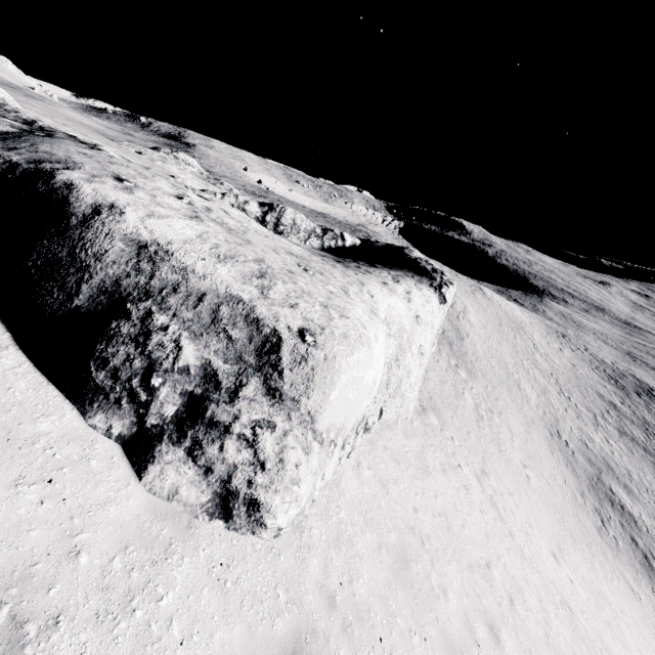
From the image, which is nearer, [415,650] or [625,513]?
[415,650]

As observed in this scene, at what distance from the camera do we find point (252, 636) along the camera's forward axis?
4.46 m

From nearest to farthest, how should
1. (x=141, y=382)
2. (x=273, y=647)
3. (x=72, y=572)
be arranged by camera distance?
1. (x=72, y=572)
2. (x=273, y=647)
3. (x=141, y=382)

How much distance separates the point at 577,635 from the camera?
39.0ft

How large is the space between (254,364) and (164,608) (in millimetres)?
3706

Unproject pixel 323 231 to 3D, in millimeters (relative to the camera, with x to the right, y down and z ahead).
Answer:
(-247, -6606, 22609)

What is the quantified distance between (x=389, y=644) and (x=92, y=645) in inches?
191

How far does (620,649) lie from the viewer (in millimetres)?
14062

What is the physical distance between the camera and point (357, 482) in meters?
9.20

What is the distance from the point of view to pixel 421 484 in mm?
12141

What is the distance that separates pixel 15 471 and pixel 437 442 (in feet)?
56.4

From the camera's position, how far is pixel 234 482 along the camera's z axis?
5621 millimetres

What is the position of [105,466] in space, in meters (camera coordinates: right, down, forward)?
(-3.35, 2.10, 4.95)

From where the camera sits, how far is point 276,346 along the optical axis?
6.68m

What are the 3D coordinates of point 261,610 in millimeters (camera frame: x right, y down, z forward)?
(-966, 4141, 4793)

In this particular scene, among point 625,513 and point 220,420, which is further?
point 625,513

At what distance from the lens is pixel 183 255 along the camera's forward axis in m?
6.83

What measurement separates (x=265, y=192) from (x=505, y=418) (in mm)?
65230

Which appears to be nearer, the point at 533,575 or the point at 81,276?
the point at 81,276

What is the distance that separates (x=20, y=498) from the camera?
3998mm

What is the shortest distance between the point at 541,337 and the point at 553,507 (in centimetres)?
4090

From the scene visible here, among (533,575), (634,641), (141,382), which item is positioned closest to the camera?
(141,382)

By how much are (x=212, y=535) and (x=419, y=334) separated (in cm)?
1295
